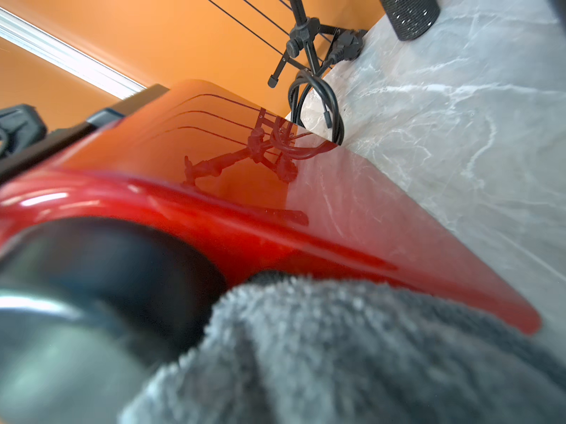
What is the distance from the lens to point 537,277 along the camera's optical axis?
120mm

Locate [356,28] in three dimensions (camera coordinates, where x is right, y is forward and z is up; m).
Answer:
(0.116, 0.382, 0.273)

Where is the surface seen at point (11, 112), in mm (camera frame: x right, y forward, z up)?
(-117, 95, 40)

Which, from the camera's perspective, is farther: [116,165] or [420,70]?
[420,70]

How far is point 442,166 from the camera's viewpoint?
0.179 metres

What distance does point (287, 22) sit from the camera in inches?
15.84

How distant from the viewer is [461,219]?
0.157 meters

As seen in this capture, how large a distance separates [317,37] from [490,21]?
0.238 metres

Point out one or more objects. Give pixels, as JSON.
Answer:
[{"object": "grey cloth", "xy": [359, 349]}]

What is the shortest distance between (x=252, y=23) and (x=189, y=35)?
139mm

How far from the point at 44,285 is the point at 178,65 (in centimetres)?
61.8

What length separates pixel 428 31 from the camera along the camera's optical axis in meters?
0.242

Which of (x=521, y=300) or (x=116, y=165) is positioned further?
(x=521, y=300)

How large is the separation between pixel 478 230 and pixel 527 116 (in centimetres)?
6.8

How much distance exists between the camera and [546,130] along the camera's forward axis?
0.450 feet

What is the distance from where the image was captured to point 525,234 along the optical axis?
0.129 meters

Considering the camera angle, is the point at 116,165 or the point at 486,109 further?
the point at 486,109

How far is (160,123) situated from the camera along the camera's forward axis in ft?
0.306
